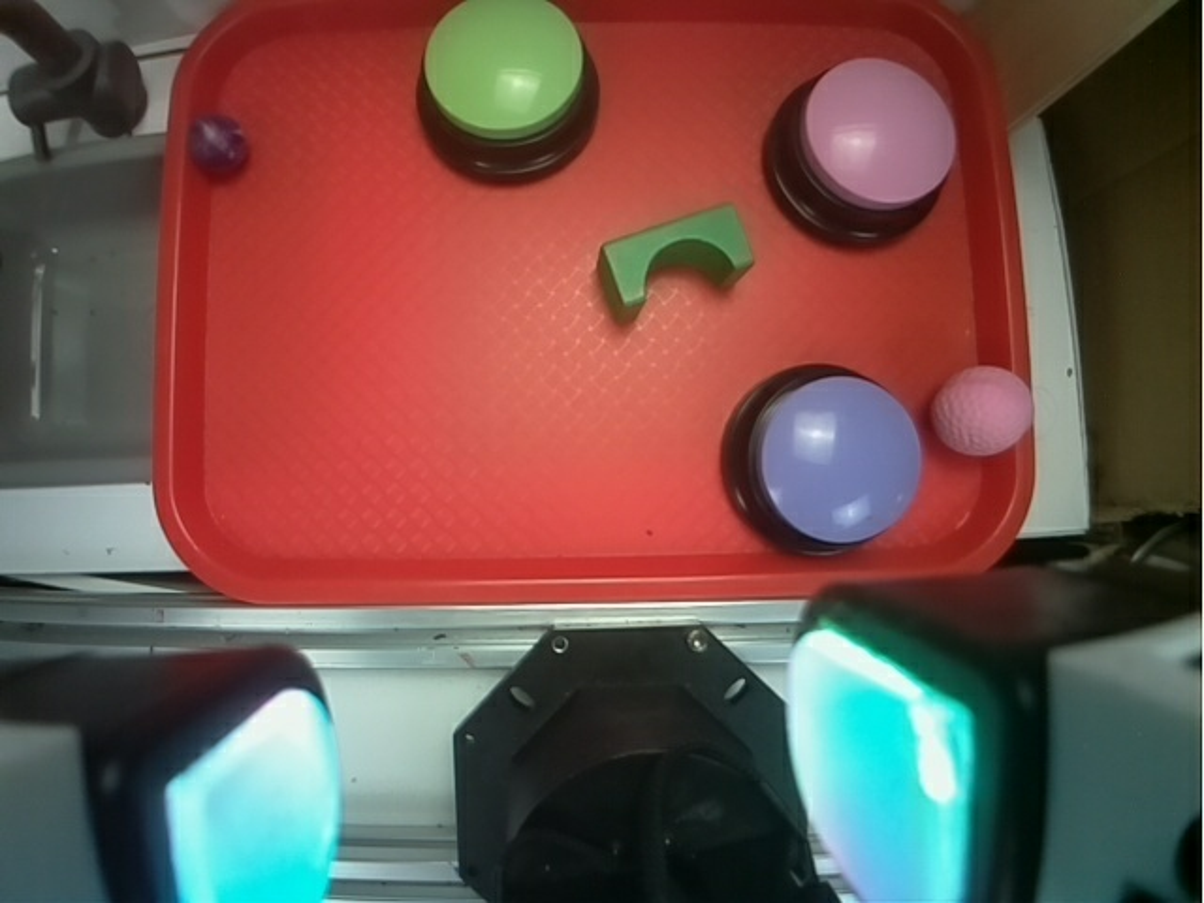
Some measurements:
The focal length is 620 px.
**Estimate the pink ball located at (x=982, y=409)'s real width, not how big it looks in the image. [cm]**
Probably around 4.2 cm.

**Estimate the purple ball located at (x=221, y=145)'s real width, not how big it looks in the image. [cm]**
Probably around 2.7 cm.

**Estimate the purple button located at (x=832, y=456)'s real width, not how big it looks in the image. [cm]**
Probably around 7.1 cm.

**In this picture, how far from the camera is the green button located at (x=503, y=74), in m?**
Roughly 0.261 m from the viewpoint.

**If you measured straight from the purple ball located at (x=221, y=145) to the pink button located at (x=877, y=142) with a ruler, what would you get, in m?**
roughly 0.297 m

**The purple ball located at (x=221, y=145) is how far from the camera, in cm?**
27.6 cm from the camera.

